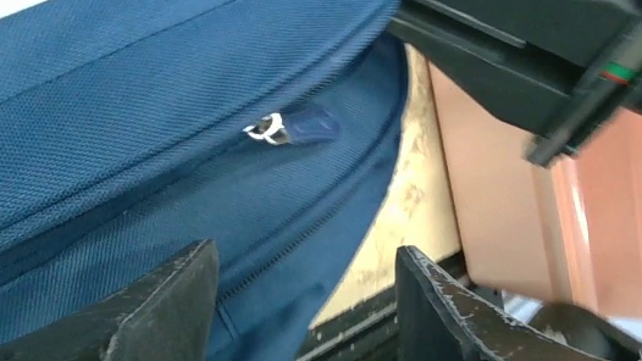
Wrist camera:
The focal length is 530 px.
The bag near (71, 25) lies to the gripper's left.
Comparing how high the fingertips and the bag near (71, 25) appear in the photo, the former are lower.
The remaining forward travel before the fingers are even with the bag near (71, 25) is 4 cm.
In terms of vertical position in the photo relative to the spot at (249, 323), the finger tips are further up.
